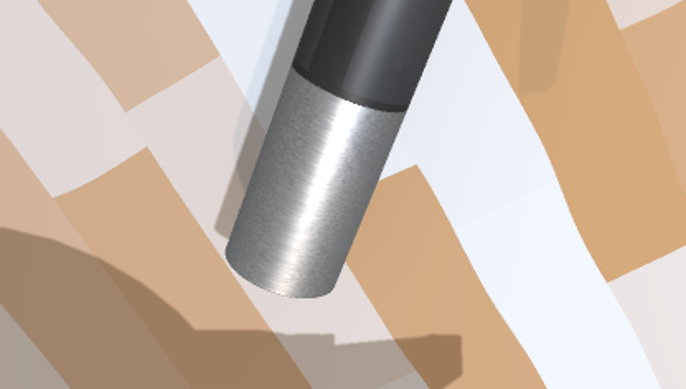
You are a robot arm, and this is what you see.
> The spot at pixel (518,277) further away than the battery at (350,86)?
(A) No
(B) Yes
B
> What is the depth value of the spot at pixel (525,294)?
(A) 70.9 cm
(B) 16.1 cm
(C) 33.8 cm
B
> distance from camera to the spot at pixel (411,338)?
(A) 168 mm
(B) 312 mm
A
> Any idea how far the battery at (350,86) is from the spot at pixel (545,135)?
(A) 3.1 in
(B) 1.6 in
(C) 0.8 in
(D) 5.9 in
B
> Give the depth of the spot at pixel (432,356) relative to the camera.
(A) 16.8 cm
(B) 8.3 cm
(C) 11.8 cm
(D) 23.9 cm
A
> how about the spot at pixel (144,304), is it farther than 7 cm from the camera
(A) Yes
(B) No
A
